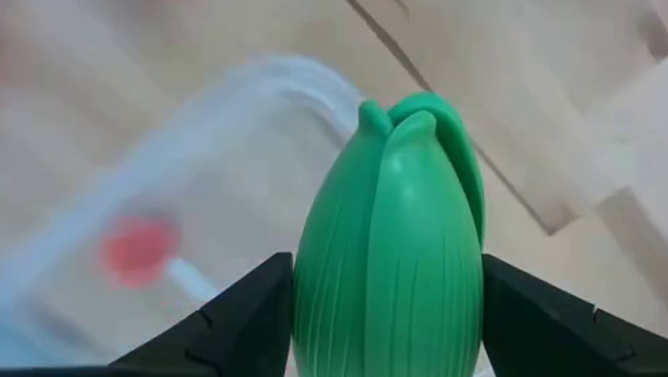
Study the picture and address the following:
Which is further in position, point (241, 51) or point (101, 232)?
point (101, 232)

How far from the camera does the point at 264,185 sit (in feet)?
0.747

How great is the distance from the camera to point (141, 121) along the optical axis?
0.715 ft

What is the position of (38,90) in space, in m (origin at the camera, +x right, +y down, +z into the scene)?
(-0.139, -0.046, 0.212)

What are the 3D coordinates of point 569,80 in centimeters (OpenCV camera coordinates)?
(11.3, -5.2, 20.5)

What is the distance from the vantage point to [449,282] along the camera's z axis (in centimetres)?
8.7

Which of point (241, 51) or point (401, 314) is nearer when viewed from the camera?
point (401, 314)

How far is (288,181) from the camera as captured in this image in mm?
226

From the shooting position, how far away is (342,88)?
204mm

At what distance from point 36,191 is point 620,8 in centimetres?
30.0

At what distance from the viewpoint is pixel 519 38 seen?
0.196 meters

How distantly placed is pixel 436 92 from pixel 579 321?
15.4 cm

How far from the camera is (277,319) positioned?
0.084 meters

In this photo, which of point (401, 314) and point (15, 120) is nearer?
point (401, 314)

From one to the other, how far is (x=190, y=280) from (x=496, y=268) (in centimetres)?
20.7

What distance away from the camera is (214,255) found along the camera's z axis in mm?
249

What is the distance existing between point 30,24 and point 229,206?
11.8cm

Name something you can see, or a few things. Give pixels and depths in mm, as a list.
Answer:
- green pod-shaped vegetable [391, 273]: 85 mm
